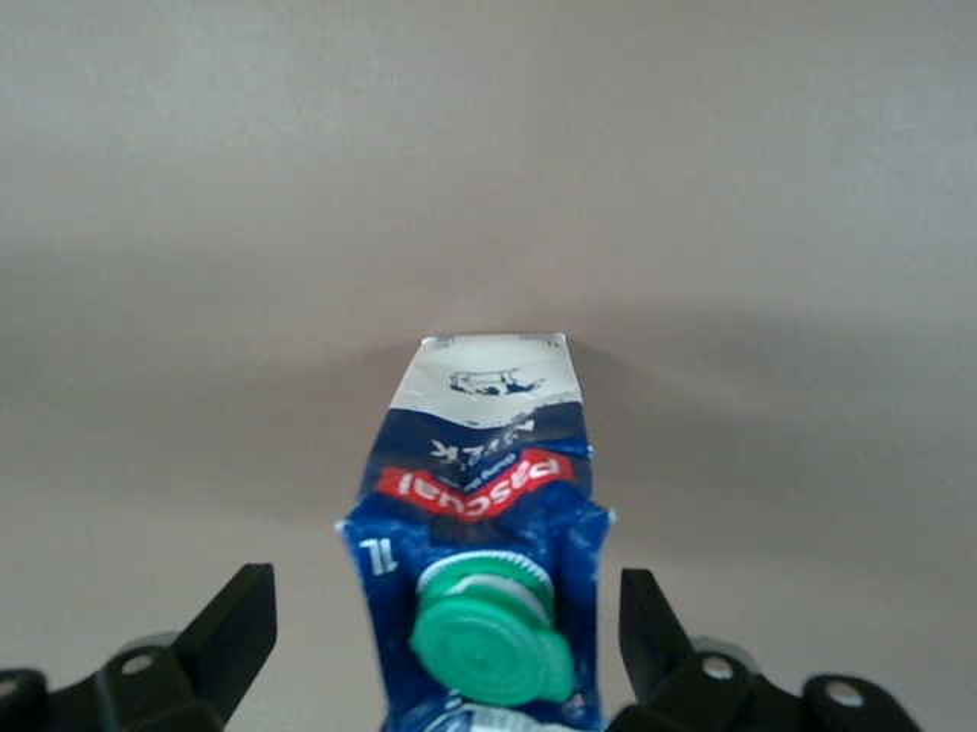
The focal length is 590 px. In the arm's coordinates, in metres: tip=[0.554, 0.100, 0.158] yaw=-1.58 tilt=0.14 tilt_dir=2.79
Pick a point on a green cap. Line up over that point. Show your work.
Green cap: pixel (486, 639)
Spot straight below the gripper: (453, 583)
Error right in the picture ≈ 0.011 m
Error up in the picture ≈ 0.013 m (measured parallel to the ground, though from here the point appears below the landing spot)
Picture right, in the arm's axes = (cos(yaw), sin(yaw)) = (cos(-1.58), sin(-1.58)) = (-0.009, -1.000)
Picture up, in the arm's axes = (-sin(yaw), cos(yaw)) = (1.000, -0.009)
Move = error right · picture right + error up · picture up = 0.011 · (-0.009, -1.000) + 0.013 · (1.000, -0.009) = (0.013, -0.011) m
New position = tip + move = (0.554, 0.100) + (0.013, -0.011) = (0.567, 0.089) m
Distance to move = √(0.013² + (-0.011)²) = 0.017 m
Lined up already (within 0.02 m)? 0.017 < 0.02, so yes
